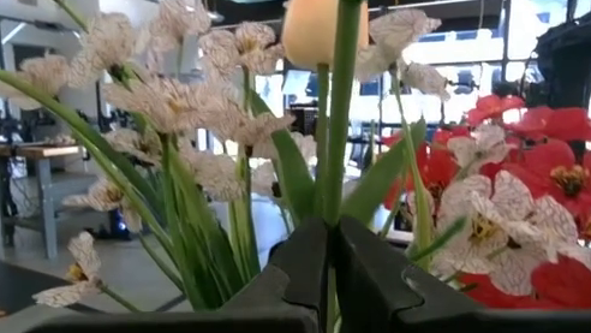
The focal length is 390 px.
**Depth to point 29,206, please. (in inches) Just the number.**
133.2

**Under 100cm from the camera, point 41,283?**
no

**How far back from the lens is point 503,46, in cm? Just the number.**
362.9

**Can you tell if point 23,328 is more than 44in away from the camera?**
yes

